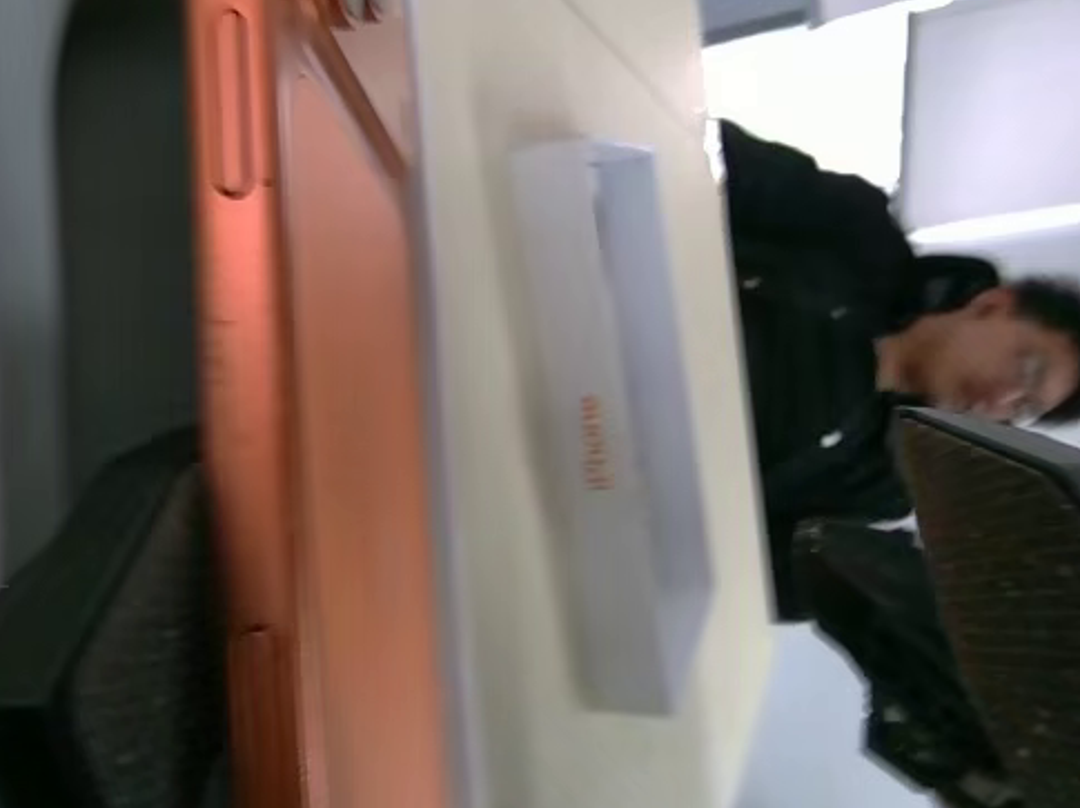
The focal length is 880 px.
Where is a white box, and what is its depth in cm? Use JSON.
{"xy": [624, 479], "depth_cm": 28.5}
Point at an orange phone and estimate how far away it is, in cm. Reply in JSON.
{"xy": [301, 67], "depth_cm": 8.7}
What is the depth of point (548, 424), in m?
0.29
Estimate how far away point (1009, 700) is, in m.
0.08
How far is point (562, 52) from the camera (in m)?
0.34
